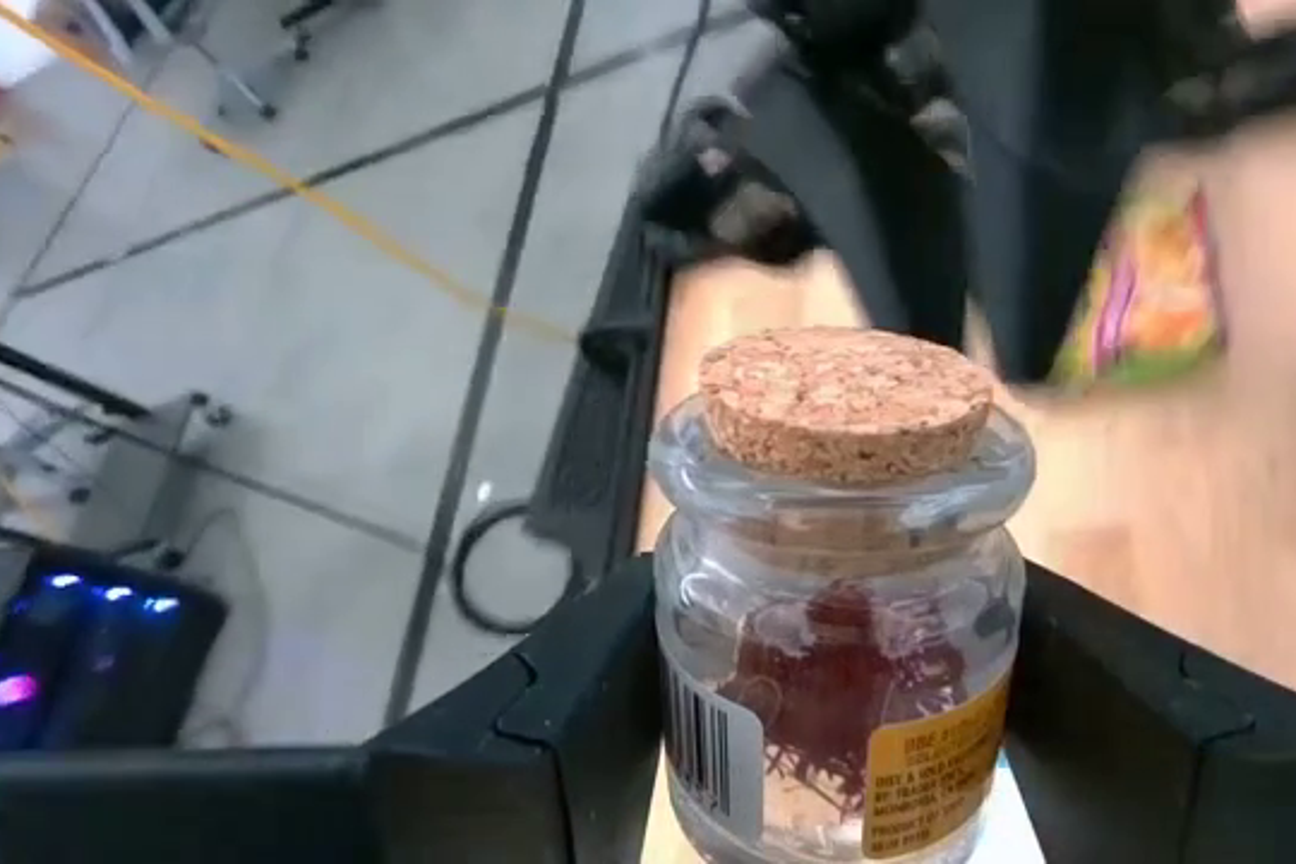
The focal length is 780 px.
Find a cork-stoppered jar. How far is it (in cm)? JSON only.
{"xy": [846, 464], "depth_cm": 6.8}
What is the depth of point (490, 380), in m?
2.156
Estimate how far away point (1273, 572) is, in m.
0.417
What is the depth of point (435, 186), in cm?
278.8
